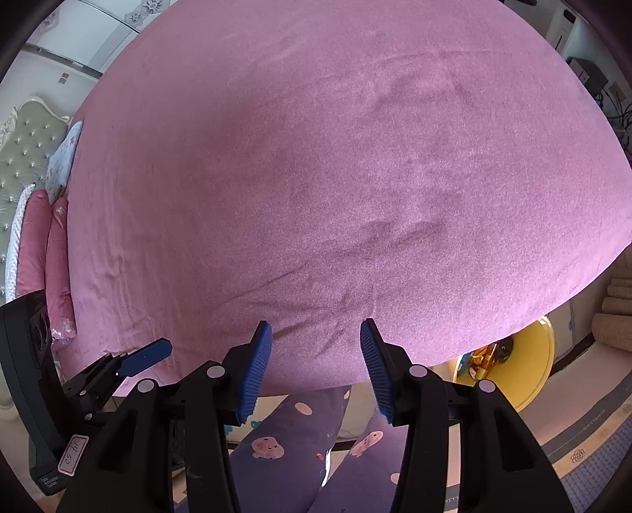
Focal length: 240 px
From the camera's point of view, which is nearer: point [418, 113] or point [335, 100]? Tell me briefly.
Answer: Closer: point [418, 113]
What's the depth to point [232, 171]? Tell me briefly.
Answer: Close to 12 inches.
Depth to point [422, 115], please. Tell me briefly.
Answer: 8 inches from the camera.
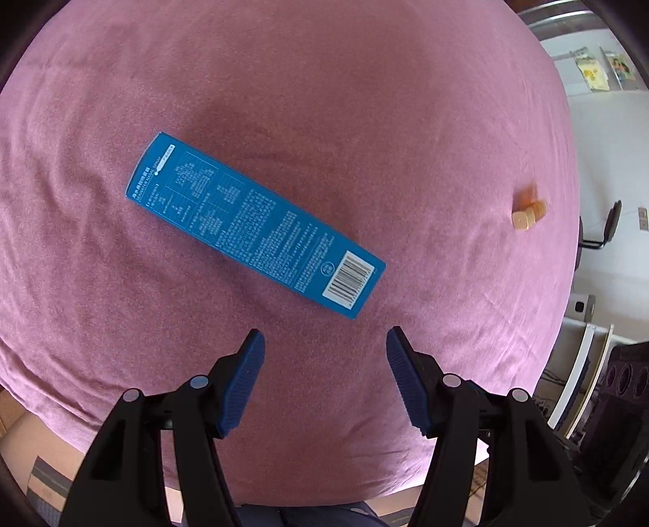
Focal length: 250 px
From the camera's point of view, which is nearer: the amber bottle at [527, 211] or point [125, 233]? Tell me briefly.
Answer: Closer: point [125, 233]
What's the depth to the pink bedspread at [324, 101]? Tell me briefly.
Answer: Close to 7 inches.
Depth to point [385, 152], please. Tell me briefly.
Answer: 8 inches from the camera.
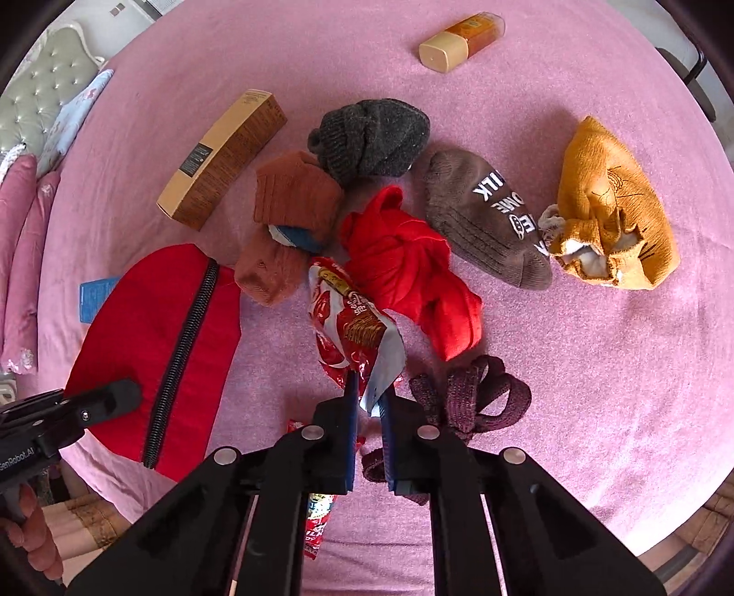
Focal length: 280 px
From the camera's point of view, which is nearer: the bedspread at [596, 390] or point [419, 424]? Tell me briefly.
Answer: Closer: point [419, 424]
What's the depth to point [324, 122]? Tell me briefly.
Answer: Close to 6 inches.
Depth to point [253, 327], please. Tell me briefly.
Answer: 7 inches from the camera.
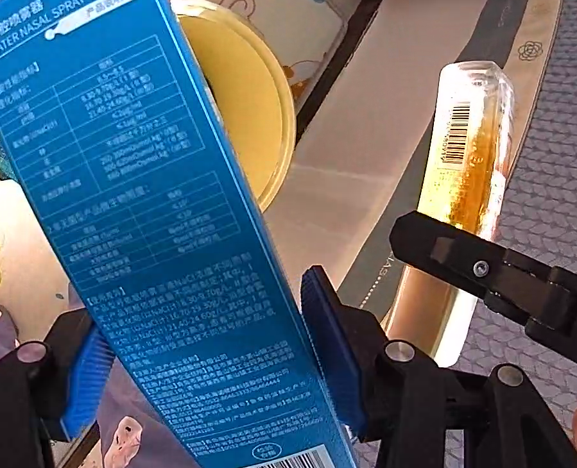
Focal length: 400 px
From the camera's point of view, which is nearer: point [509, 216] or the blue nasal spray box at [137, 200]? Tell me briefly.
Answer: Closer: the blue nasal spray box at [137, 200]
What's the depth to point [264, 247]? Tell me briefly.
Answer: Close to 3 inches.
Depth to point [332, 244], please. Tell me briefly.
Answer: 21 inches from the camera.
